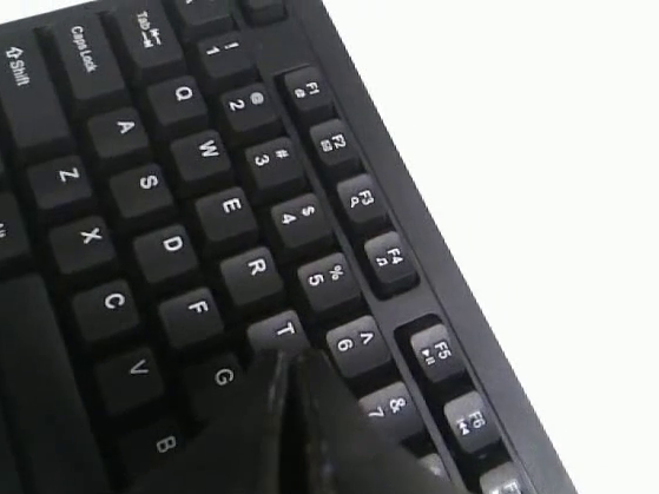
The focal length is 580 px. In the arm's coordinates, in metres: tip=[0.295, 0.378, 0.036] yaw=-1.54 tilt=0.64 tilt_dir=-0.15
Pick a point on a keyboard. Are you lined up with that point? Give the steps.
Keyboard: pixel (162, 191)
Going straight down, the gripper lands at: (270, 421)
Offset right in the image: about -0.030 m
Offset up in the image: about 0.060 m
Image right, in the arm's axes = (cos(yaw), sin(yaw)) = (cos(-1.54), sin(-1.54)) = (0.031, -1.000)
Image up, in the arm's axes = (-sin(yaw), cos(yaw)) = (1.000, 0.031)
Move = offset right * image right + offset up * image up = -0.030 * (0.031, -1.000) + 0.060 * (1.000, 0.031) = (0.059, 0.032) m
Target = tip + move = (0.295, 0.378) + (0.059, 0.032) = (0.354, 0.410) m
Length of the move = sqrt(0.059^2 + 0.032^2) = 0.067 m
Lined up (within 0.02 m)? 0.067 >= 0.02, so no
